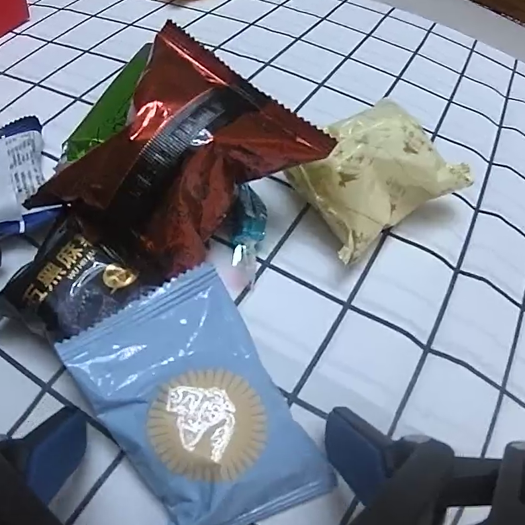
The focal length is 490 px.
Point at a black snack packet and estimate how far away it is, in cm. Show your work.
Pixel: (77, 281)
Edge pixels: (37, 334), (111, 249)
Size in pixels = sqrt((111 - 37)^2 + (334 - 249)^2) = 113 px
Physical size ≈ 3.9 cm
Depth = focal length * physical size / size in pixels = 490 * 3.9 / 113 = 16.9 cm
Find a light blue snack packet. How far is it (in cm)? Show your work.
Pixel: (172, 373)
Edge pixels: (135, 303), (254, 521)
Size in pixels = sqrt((254 - 135)^2 + (521 - 303)^2) = 248 px
Physical size ≈ 8.0 cm
Depth = focal length * physical size / size in pixels = 490 * 8.0 / 248 = 15.8 cm
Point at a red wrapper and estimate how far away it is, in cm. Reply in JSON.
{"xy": [202, 134], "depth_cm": 15.9}
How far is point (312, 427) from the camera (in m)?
0.167
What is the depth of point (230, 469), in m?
0.137
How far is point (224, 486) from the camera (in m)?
0.136
